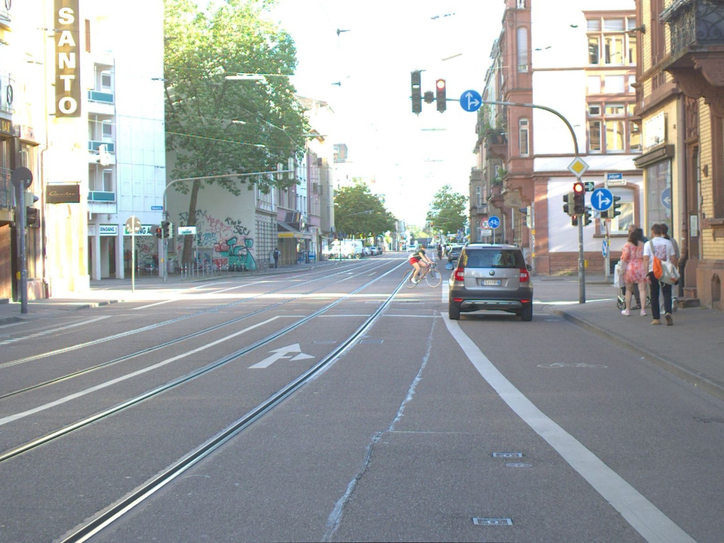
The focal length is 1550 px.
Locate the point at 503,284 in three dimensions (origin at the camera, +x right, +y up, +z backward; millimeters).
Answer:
(2972, -277, -32520)

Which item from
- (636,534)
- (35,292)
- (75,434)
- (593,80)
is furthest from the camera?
(593,80)

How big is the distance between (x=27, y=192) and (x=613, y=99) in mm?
35895

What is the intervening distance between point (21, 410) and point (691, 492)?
8.67m

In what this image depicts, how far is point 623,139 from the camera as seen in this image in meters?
72.8

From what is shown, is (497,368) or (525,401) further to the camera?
(497,368)

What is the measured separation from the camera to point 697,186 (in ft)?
109

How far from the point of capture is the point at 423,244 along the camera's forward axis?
188 ft

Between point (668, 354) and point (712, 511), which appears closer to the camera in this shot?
point (712, 511)

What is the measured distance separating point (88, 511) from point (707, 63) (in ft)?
67.3

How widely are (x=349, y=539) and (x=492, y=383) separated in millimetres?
8932

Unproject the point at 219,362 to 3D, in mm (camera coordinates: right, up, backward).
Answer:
(-1965, -1237, -21374)

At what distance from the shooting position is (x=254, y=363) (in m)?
21.4

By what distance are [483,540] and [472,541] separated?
0.10 meters

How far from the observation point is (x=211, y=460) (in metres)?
12.1

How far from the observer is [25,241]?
46.4m

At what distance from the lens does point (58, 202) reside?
49896mm

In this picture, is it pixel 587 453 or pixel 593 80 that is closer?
pixel 587 453

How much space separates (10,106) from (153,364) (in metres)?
25.5

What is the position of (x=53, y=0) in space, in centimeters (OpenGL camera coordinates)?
(-988, 860, -4971)

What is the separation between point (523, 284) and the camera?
32.5 m

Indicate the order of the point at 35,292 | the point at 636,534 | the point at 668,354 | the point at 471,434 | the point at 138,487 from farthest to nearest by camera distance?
the point at 35,292, the point at 668,354, the point at 471,434, the point at 138,487, the point at 636,534

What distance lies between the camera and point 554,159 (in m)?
72.7
